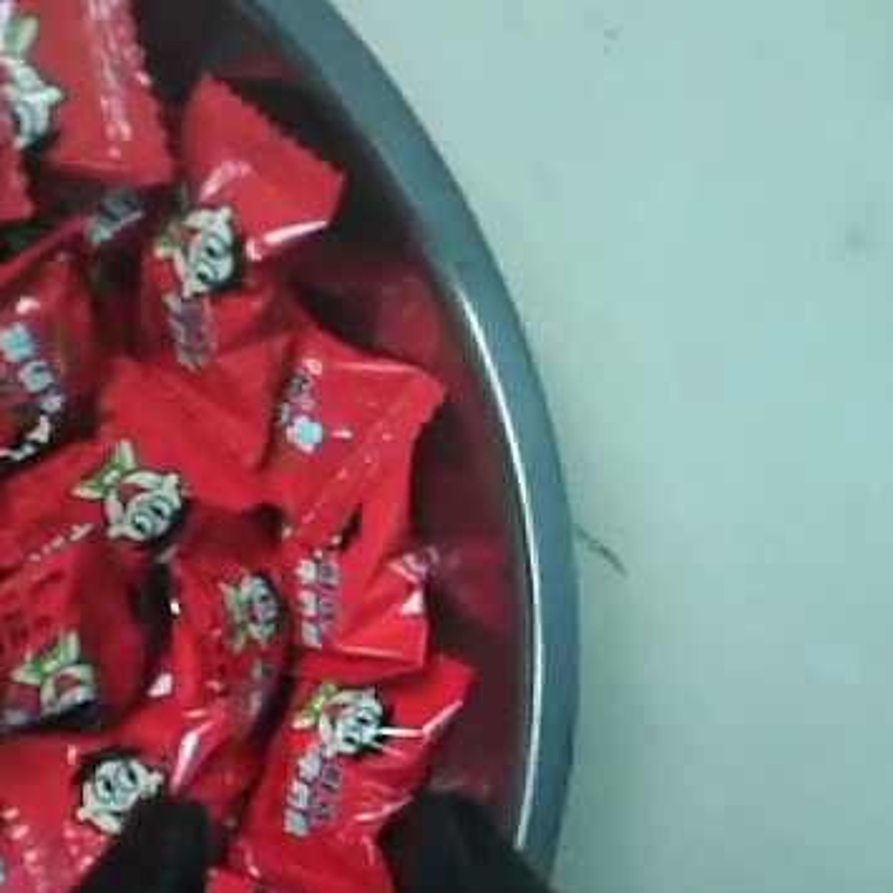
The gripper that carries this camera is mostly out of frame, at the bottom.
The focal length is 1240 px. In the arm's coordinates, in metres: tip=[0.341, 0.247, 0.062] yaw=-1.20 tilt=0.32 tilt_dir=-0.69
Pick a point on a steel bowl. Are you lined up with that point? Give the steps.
Steel bowl: pixel (408, 288)
Spot straight below the gripper: (188, 687)
Error right in the picture ≈ 0.029 m
Error up in the picture ≈ 0.056 m
Picture right, in the arm's axes = (cos(yaw), sin(yaw)) = (cos(-1.20), sin(-1.20)) = (0.362, -0.932)
Picture up, in the arm's axes = (-sin(yaw), cos(yaw)) = (0.932, 0.362)
Move = error right × picture right + error up × picture up = 0.029 × (0.362, -0.932) + 0.056 × (0.932, 0.362) = (0.063, -0.007) m
New position = tip + move = (0.341, 0.247) + (0.063, -0.007) = (0.404, 0.240) m
Length of the move = √(0.063² + (-0.007)²) = 0.063 m
Lined up (within 0.02 m)? 0.063 ≥ 0.02, so no
